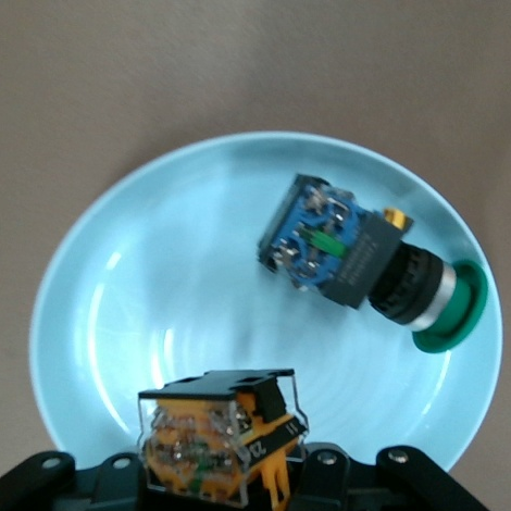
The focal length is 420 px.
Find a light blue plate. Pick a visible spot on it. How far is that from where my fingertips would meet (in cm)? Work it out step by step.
Where the fingertips would meet: at (236, 424), depth ≈ 16.4 cm
Light blue plate: at (157, 294), depth ≈ 17.4 cm
Forward = object depth − fingertip depth = 17.4 − 16.4 = 1.0 cm
Right of the fingertips ≈ -3.3 cm
Down from the fingertips ≈ -5.0 cm
Total distance = √(forward² + right² + down²) = √(1.0² + (-3.3)² + (-5.0)²) = 6.1 cm
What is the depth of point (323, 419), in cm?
19.6
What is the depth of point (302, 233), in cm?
13.8
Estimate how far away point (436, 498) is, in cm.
8.6
